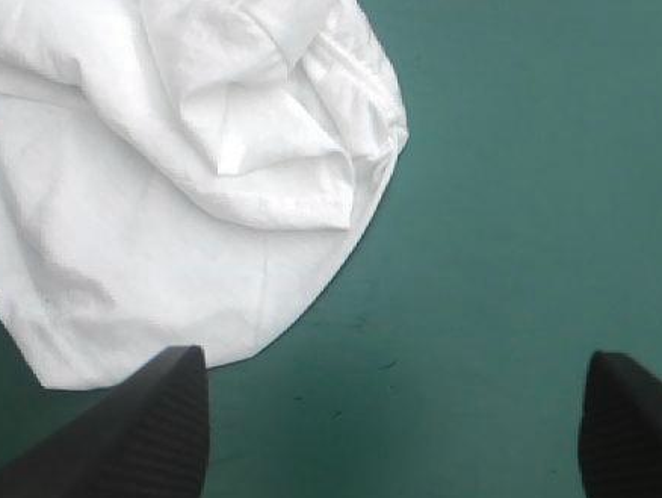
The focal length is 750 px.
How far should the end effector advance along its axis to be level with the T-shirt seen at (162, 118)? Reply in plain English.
In the gripper's forward direction, the gap from the tips to the T-shirt seen at (162, 118) measures 23.3 cm.
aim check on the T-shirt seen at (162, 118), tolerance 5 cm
No.
